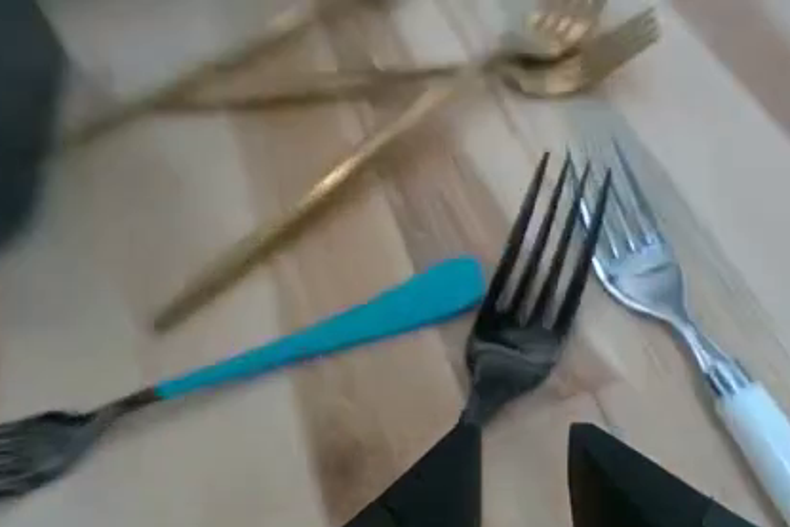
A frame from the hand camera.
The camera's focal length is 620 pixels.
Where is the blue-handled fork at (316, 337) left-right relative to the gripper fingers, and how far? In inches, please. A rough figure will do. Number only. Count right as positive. -2
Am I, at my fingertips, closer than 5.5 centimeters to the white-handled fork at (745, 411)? No.
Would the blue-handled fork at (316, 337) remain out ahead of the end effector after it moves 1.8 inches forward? Yes.
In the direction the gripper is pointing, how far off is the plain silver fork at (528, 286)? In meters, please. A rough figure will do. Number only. 0.08
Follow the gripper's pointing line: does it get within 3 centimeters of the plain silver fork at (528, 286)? Yes.
